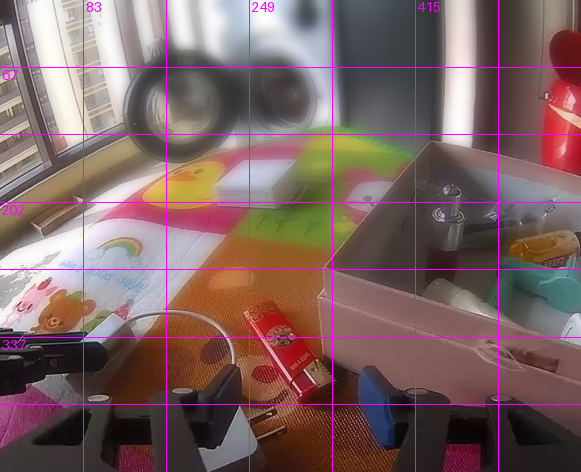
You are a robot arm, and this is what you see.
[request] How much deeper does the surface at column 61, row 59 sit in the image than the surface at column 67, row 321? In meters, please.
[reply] About 1.578m
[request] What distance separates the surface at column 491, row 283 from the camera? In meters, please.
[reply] About 0.245m
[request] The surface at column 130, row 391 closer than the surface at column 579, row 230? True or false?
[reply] True
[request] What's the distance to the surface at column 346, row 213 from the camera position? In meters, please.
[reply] About 0.353m
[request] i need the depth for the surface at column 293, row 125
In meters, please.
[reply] About 1.558m
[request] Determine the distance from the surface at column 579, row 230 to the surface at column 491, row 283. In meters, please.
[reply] About 0.110m
